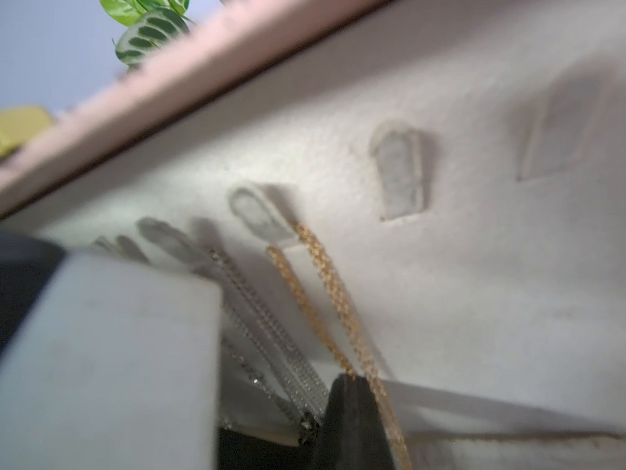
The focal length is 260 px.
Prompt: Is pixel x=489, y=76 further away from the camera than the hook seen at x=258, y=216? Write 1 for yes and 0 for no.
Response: 0

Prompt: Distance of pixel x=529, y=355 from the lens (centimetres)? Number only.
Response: 7.2

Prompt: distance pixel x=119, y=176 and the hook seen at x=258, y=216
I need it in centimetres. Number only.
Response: 3.4

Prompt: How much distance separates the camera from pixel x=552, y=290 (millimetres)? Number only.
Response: 58

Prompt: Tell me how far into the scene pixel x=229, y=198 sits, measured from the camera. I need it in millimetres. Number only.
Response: 64

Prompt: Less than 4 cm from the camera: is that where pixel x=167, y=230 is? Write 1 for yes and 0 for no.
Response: 0

